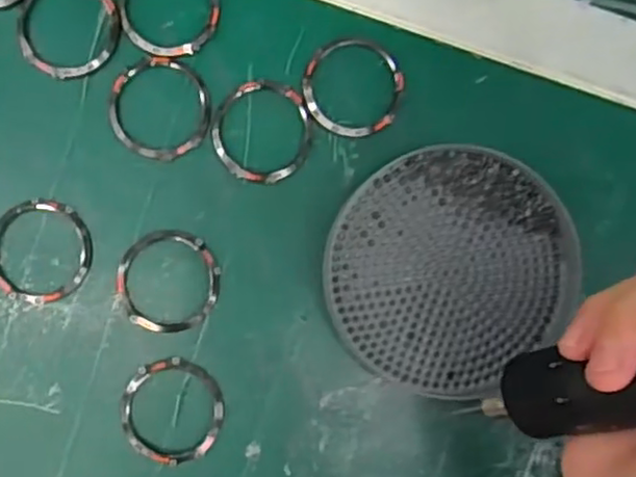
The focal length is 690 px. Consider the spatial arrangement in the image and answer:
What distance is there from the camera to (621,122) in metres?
0.364

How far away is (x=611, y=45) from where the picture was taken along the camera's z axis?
1.218 ft

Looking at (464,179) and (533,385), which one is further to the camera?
(464,179)

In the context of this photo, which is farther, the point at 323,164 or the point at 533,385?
the point at 323,164

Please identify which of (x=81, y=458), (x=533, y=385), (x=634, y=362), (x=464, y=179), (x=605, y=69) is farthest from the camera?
(x=605, y=69)

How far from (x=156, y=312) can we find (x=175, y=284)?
16 millimetres

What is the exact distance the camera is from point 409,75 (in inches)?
13.54

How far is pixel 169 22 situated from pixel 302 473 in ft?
0.729

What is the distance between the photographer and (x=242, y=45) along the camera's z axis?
13.20 inches

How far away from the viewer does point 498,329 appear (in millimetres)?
335

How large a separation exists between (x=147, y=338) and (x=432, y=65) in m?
0.188

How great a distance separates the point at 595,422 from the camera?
0.832 feet

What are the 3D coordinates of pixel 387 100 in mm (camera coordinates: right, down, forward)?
(32, -65, 342)

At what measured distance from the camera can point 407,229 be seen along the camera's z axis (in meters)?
0.333

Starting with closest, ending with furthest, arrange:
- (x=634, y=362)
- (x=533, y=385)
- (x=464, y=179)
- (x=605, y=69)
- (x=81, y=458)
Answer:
(x=634, y=362) → (x=533, y=385) → (x=81, y=458) → (x=464, y=179) → (x=605, y=69)

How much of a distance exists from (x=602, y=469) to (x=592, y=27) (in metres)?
0.224

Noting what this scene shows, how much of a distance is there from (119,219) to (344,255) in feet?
0.351

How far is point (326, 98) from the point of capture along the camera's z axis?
339 mm

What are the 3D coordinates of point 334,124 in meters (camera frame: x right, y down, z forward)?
(0.007, -0.054, 0.336)

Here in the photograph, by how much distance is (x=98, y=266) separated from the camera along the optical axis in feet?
1.029

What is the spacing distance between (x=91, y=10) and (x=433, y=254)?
0.198 meters

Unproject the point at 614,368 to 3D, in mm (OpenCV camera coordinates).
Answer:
(94, 42, 232)

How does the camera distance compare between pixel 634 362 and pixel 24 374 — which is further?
pixel 24 374
